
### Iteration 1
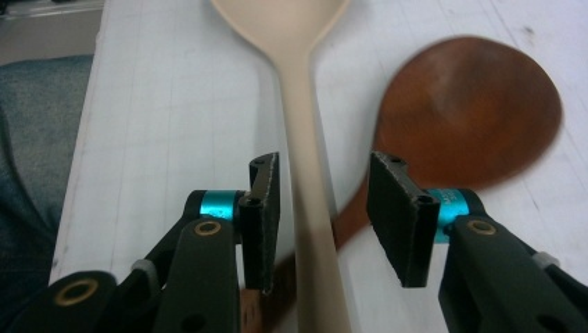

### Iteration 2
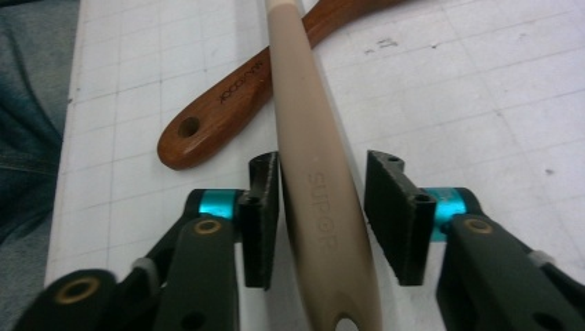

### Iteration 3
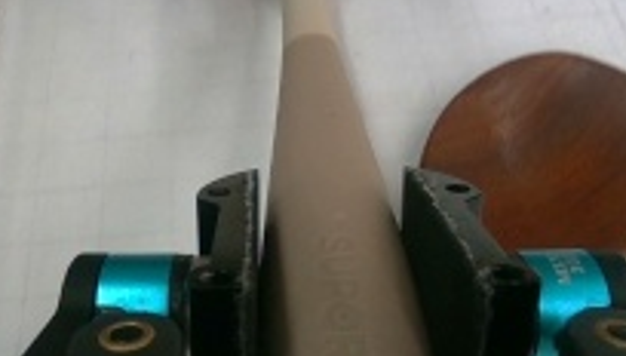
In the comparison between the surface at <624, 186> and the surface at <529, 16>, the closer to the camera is the surface at <624, 186>.
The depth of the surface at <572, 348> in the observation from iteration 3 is 7cm.
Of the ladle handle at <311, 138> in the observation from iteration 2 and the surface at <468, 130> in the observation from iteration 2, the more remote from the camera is the surface at <468, 130> in the observation from iteration 2.
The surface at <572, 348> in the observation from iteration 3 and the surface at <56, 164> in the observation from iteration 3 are 20cm apart.
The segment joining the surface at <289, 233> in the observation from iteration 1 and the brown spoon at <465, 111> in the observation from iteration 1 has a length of 10cm.
